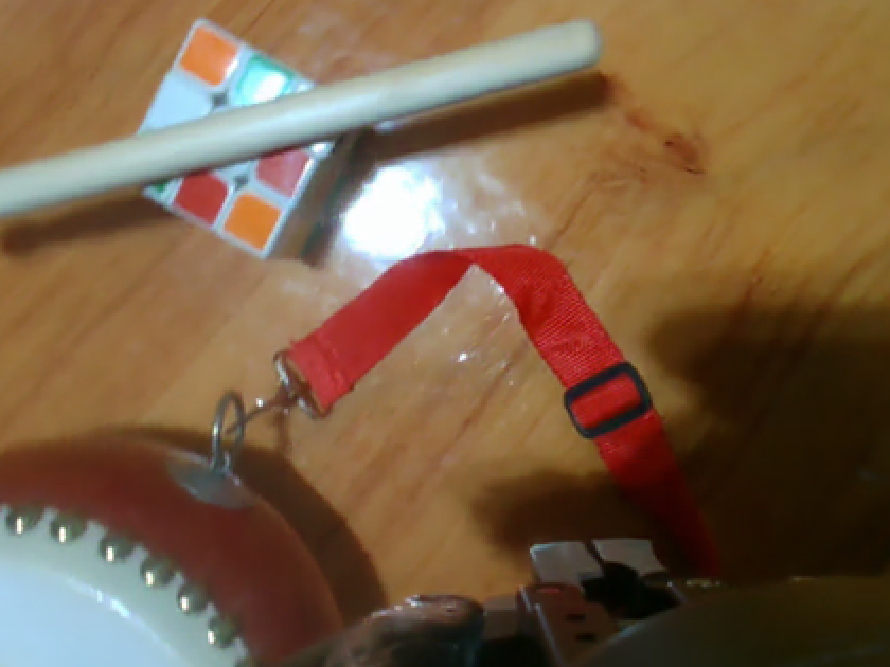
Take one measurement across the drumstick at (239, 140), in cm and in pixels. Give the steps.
Physical span ≈ 1.5 cm
Opposite edges: (232, 110), (245, 160)
Span in pixels = √((245 − 232)² + (160 − 110)²) = 52 px
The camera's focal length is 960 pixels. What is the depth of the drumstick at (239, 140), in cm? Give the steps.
Depth = focal length × physical span ÷ span in pixels = 960 × 1.5 ÷ 52 = 27.7 cm
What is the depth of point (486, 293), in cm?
35.3
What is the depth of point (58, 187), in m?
0.29
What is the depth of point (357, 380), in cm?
35.8
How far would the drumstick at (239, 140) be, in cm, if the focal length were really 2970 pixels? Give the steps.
Depth = focal length × physical span ÷ span in pixels = 2970 × 1.5 ÷ 52 = 85.7 cm
